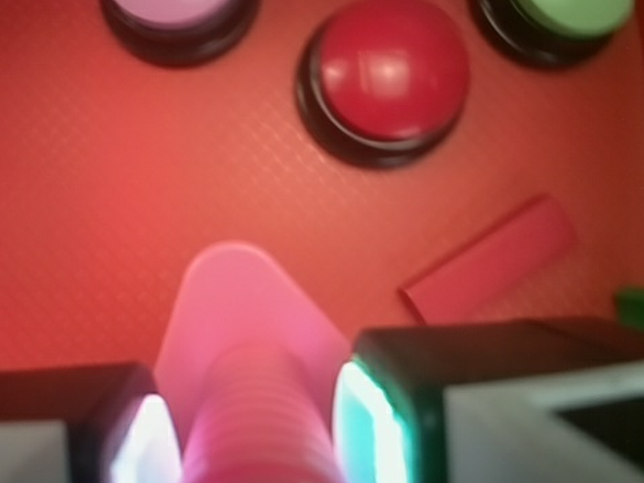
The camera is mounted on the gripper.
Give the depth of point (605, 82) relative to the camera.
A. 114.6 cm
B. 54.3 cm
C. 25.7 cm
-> C.
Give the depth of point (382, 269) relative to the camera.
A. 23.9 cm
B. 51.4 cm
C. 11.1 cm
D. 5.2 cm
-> A.
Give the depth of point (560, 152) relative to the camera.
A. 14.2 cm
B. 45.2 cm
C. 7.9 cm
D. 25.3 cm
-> D.
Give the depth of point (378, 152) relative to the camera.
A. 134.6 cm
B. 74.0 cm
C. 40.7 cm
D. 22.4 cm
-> D.
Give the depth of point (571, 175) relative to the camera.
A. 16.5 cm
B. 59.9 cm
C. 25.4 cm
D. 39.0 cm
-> C.
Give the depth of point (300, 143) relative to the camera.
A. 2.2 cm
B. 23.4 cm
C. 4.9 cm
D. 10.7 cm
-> B.
